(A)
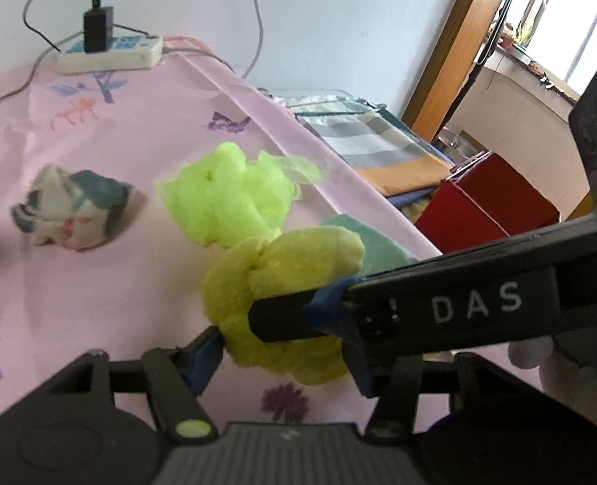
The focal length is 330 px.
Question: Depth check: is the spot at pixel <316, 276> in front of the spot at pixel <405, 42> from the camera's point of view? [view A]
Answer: yes

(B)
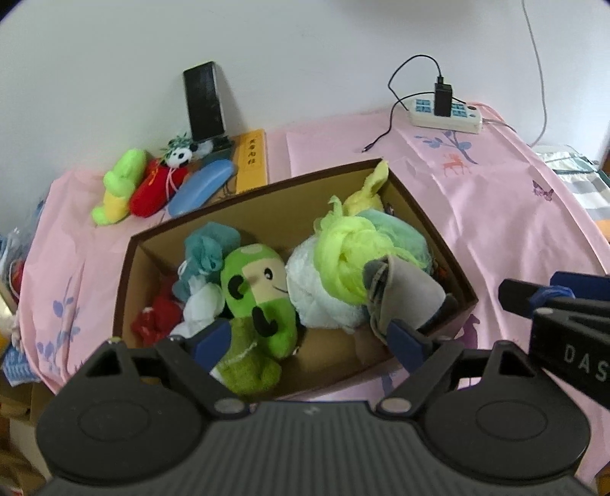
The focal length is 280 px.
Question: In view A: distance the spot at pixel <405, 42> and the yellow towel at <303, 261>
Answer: Around 114.3 centimeters.

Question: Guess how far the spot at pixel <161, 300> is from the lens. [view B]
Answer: 28.5 centimeters.

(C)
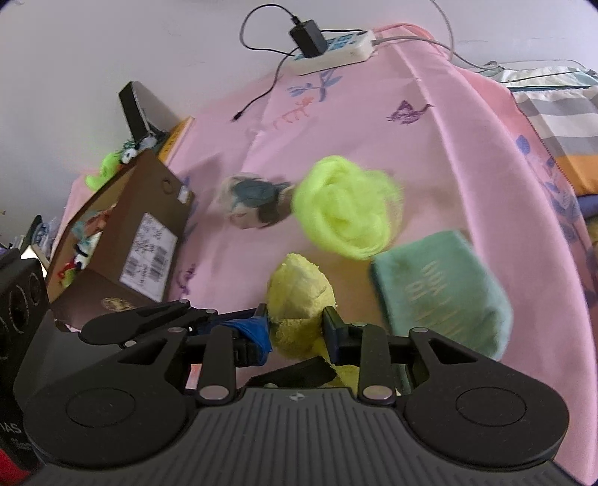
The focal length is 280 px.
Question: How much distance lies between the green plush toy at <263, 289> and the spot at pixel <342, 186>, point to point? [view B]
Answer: About 15.4 centimeters apart.

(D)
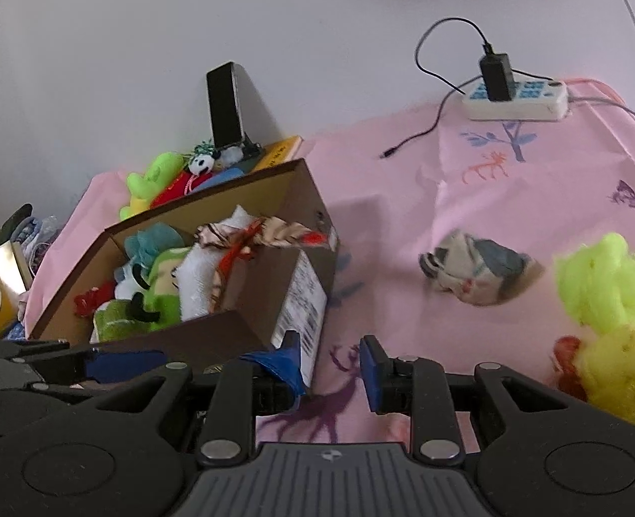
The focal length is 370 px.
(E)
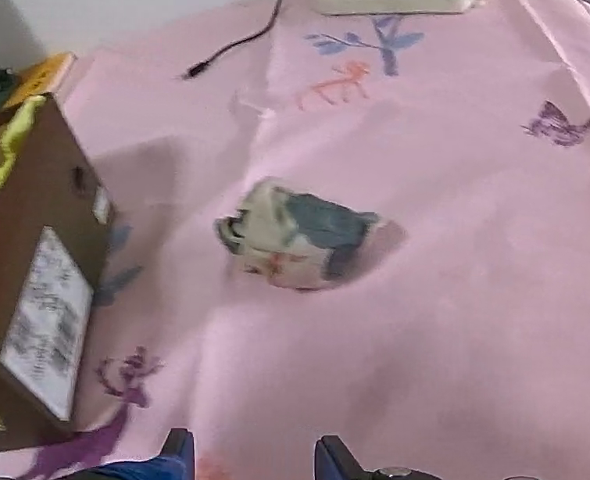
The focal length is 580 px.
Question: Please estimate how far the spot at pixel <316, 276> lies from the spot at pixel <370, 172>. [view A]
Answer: About 43.9 centimeters.

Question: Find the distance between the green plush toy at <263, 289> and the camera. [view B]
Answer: Roughly 28.1 centimeters from the viewpoint.

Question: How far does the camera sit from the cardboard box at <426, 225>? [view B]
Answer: Close to 25.0 centimeters.

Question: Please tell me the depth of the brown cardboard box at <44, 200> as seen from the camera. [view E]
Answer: Estimated at 32.7 centimeters.

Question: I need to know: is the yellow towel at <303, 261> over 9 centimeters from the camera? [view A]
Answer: yes

